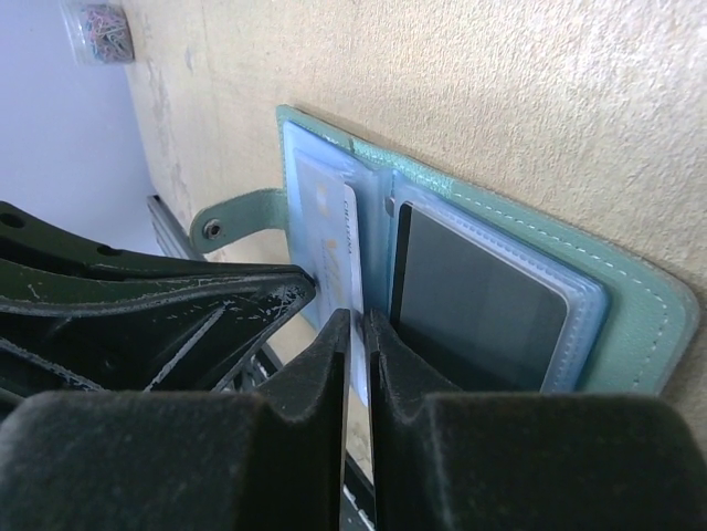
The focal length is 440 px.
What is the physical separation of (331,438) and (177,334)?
113 millimetres

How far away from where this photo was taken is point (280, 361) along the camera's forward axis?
301 millimetres

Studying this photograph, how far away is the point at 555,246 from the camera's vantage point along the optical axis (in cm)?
8.8

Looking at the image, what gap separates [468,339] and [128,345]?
129 millimetres

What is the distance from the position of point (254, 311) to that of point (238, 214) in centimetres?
4.7

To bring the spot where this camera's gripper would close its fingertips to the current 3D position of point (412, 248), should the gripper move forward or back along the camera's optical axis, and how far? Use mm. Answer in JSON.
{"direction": "back", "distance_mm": 29}

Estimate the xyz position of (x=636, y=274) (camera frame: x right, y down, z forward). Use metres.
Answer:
(0.048, 0.001, 0.075)

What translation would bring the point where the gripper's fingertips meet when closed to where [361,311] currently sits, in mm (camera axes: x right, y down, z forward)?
(1, -2, -2)

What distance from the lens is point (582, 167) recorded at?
0.081 m

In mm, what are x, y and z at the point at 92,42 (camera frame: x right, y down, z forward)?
(-274, -233, 437)

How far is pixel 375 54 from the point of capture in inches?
4.88

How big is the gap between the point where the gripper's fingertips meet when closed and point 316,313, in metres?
0.048

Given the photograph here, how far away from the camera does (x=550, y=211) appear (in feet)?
0.294

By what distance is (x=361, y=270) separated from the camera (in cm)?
14.2

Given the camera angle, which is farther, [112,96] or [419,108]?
[112,96]

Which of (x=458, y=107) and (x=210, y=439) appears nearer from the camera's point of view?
(x=210, y=439)

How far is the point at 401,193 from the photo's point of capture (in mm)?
122

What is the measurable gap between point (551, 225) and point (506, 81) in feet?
0.104

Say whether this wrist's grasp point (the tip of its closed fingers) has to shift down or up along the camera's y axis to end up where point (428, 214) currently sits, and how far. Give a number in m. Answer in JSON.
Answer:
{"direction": "up", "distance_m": 0.030}

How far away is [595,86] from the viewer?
0.075m

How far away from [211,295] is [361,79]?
9.5cm

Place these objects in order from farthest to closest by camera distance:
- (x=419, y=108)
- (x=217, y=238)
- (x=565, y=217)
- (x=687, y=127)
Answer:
(x=217, y=238) > (x=419, y=108) > (x=565, y=217) > (x=687, y=127)

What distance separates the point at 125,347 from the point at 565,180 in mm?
160

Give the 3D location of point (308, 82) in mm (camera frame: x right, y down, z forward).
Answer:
(-19, -70, 161)

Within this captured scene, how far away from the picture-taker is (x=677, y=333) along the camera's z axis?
0.070 m

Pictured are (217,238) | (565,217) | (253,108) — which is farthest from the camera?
(253,108)

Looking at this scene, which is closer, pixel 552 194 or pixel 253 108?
pixel 552 194
